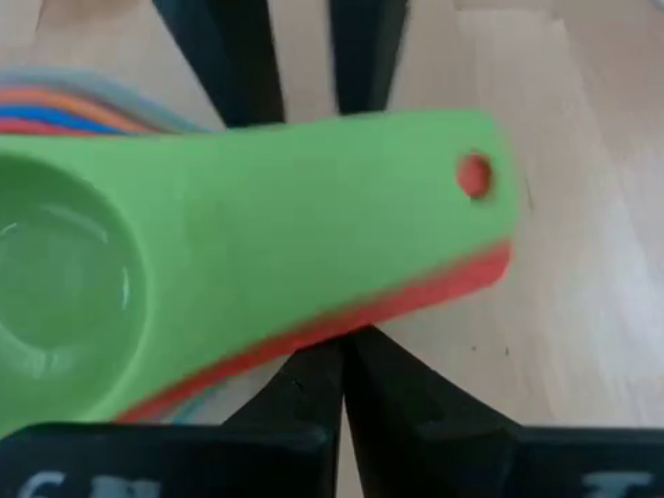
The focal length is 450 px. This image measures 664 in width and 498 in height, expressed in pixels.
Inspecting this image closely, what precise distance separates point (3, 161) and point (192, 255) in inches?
1.47

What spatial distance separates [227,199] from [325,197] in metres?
0.018

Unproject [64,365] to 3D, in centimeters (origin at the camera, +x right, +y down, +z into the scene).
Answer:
(-5.4, 2.4, 8.5)

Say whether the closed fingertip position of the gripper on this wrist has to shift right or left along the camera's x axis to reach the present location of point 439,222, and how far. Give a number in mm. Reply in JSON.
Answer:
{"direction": "right", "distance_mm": 20}

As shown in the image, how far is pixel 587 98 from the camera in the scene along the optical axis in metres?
0.196

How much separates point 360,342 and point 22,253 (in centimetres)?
7.2

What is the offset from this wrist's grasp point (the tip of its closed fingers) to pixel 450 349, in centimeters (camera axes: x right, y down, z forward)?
(3.7, 1.3, 4.1)

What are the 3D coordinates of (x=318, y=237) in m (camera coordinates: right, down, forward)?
(-0.003, -0.002, 0.083)

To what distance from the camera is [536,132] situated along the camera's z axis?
0.188 m

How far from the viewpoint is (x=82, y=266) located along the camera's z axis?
0.089 meters

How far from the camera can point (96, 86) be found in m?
0.182

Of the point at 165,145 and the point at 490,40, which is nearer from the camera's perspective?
the point at 165,145

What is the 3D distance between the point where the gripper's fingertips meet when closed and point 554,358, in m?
0.085

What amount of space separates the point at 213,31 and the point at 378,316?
0.069 meters

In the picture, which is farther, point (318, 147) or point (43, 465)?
point (318, 147)

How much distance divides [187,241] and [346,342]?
38mm

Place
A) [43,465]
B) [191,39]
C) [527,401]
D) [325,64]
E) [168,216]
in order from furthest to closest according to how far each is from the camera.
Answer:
[325,64] → [527,401] → [191,39] → [168,216] → [43,465]

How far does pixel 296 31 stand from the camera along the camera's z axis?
20.0 centimetres

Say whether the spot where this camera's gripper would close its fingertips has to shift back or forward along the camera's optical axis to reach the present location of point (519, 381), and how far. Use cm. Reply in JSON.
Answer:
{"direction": "forward", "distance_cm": 3.9}

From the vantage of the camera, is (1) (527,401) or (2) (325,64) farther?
(2) (325,64)

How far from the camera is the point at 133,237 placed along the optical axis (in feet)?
0.242

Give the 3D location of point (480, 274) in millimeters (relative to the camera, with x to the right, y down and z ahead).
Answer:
(33, 6, 102)

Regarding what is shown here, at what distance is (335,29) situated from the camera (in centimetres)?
8.9

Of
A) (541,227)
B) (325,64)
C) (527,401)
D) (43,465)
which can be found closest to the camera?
(43,465)

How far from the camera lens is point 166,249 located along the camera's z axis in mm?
75

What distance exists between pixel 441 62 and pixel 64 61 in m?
0.164

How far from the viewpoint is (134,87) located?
18.3cm
